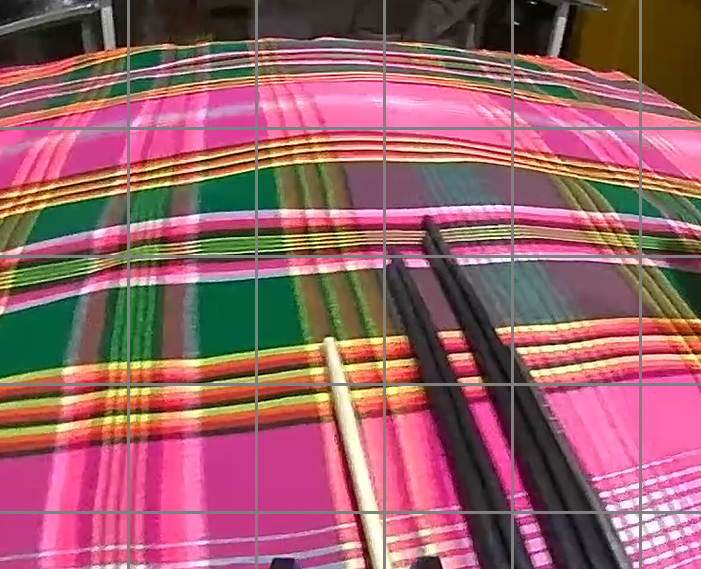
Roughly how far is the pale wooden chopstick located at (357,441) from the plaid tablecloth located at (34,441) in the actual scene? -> 93 mm
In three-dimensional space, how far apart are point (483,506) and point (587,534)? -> 29 mm
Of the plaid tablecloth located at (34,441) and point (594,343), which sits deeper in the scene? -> point (594,343)
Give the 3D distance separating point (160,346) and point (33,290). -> 65 mm
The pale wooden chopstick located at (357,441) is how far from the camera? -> 147 mm
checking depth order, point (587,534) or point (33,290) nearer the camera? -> point (587,534)
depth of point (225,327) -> 180 mm
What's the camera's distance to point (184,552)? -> 118 mm
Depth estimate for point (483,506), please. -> 131 mm
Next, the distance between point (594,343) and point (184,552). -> 149 mm
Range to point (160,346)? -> 171 mm
